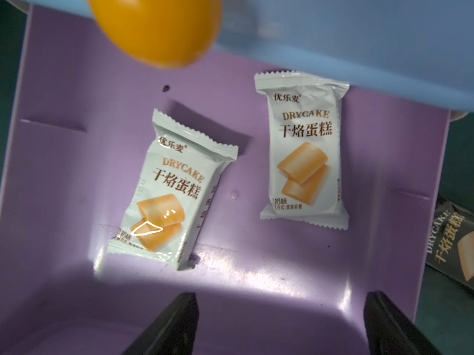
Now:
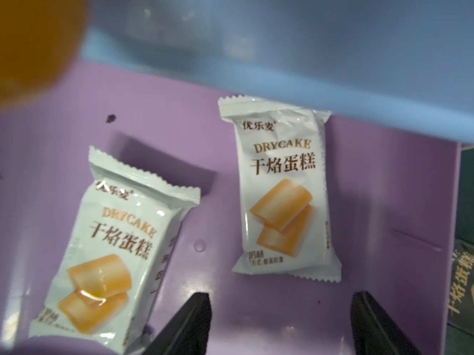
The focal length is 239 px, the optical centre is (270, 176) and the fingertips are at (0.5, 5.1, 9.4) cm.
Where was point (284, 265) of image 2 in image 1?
[302, 211]
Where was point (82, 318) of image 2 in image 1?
[148, 239]
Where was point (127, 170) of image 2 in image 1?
[182, 129]
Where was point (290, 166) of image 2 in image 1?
[311, 132]
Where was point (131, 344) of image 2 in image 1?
[182, 264]
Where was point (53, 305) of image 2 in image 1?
[127, 229]
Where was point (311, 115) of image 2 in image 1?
[330, 90]
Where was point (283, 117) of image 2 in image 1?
[306, 92]
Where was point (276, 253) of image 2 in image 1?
[296, 201]
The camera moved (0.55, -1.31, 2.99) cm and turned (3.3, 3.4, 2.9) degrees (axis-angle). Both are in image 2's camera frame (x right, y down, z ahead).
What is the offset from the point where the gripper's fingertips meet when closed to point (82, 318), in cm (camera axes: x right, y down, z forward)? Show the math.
Match in image 1: (148, 239)
Lens distortion: small
Corrected for the turn = (148, 239) rotated by (-3.3, -3.4, -2.9) degrees = (131, 263)
Shift in y = 263 - 318 = -55 px
Pixels from centre = 263 - 176 = 87 px
Depth = (focal length * move down - pixels from centre * move ahead) / shift = (239 * (-1.31) - 87 * 2.99) / (-55) = (-313.09 - 260.13) / (-55) = -573.22 / (-55) = 10.4 cm
Right of the camera ≈ -8.2 cm
Down from the camera ≈ 5.8 cm
From the fingertips = (right, down, depth) - fingertips = (-8.2, 5.8, 10.4) - (0.5, 5.1, 9.4) = (-8.7, 0.7, 1.0) cm
Would the fingertips close on that exact spot? no
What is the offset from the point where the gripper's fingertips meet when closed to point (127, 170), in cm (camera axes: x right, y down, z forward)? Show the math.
Match in image 1: (182, 129)
Lens distortion: small
Corrected for the turn = (182, 129) rotated by (-3.3, -3.4, -2.9) degrees = (164, 147)
Shift in x = 164 - 127 = 37 px
Pixels from centre = 164 - 270 = -106 px
Depth = (focal length * move right - pixels from centre * move ahead) / shift = (239 * 0.55 - (-106) * 2.99) / 37 = (131.45 - (-316.94)) / 37 = 448.39 / 37 = 12.1 cm
Right of the camera = (x - centre x) * depth / focal length = (127 - 270) * 12.1 / 239 = -7.2 cm
Down from the camera = (y - centre y) * depth / focal length = (170 - 176) * 12.1 / 239 = -0.3 cm
From the fingertips = (right, down, depth) - fingertips = (-7.2, -0.3, 12.1) - (0.5, 5.1, 9.4) = (-7.7, -5.4, 2.7) cm
Would the fingertips close on that exact spot? no
